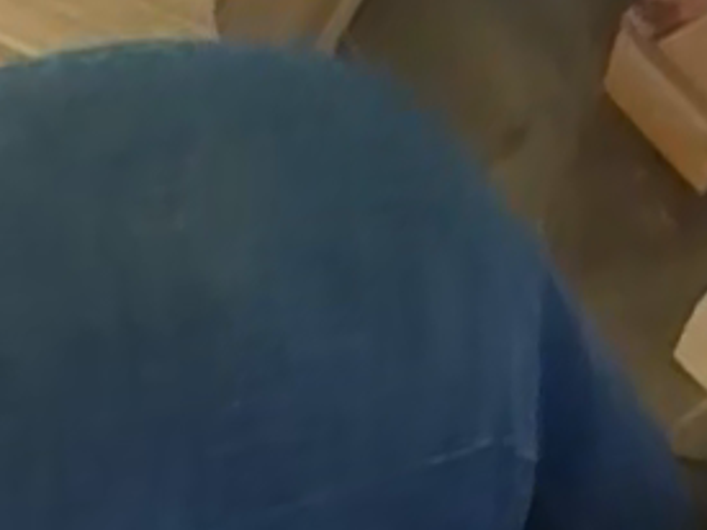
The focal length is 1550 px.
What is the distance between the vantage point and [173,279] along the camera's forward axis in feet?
0.913

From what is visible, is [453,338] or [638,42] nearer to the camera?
[453,338]

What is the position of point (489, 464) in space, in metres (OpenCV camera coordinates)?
(0.029, 0.042, 0.327)

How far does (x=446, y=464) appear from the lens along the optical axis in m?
0.305

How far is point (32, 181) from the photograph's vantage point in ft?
0.945

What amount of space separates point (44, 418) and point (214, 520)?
0.034m

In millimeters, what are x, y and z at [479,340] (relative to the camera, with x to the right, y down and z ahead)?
(25, 15, 312)

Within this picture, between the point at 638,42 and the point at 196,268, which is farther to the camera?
the point at 638,42

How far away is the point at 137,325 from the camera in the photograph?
27.6 centimetres

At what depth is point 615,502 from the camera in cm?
53.0

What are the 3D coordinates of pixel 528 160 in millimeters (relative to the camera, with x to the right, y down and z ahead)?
(112, -67, 987)

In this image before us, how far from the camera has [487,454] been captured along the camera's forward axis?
32.1 centimetres

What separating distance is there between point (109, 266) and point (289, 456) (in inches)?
1.83

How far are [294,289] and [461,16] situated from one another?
99.8 cm

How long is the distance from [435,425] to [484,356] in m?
0.022

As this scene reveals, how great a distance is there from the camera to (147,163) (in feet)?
0.951

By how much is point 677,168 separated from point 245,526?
0.700 metres

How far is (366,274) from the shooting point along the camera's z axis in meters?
0.294

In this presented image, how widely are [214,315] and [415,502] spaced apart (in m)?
0.057

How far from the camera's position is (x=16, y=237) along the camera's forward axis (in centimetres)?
28.0
